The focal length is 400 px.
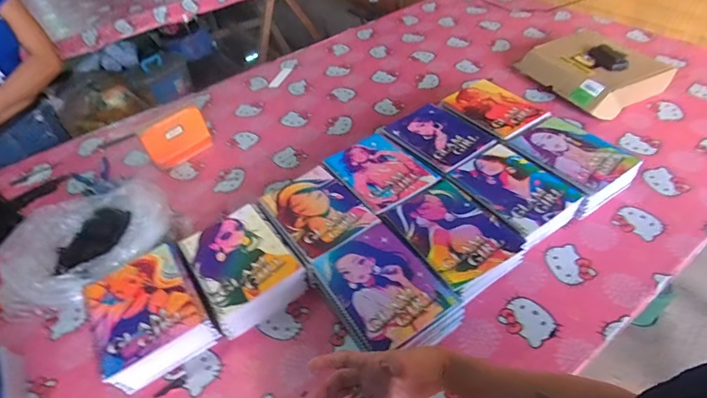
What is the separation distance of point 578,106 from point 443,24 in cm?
68.9

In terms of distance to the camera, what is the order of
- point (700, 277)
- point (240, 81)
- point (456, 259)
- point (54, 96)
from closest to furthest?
1. point (456, 259)
2. point (240, 81)
3. point (700, 277)
4. point (54, 96)

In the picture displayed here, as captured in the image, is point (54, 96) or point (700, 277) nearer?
point (700, 277)

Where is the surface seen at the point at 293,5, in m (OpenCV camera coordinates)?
(-0.367, -1.184, 2.447)

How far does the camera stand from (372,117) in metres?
1.108

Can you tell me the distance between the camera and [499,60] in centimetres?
133.1

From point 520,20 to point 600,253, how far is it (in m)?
1.158

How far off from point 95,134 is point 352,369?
1.091m

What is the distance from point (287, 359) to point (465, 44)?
118.5 centimetres

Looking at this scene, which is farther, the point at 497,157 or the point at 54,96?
the point at 54,96

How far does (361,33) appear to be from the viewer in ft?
4.844

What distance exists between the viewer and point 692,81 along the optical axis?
3.755 ft

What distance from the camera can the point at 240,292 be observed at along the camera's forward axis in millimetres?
649

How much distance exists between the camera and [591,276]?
27.73 inches

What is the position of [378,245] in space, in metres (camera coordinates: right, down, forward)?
(0.044, 0.081, 0.694)

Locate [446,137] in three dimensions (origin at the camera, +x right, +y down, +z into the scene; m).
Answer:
(0.203, -0.135, 0.877)

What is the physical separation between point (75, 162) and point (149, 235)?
20.61 inches

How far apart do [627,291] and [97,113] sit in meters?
2.368

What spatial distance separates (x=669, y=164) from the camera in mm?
898

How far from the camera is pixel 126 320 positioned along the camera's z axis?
635 millimetres

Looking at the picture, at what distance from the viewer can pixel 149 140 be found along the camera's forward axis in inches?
38.03

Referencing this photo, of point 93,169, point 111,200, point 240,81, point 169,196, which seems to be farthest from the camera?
point 240,81

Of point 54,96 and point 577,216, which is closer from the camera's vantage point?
point 577,216
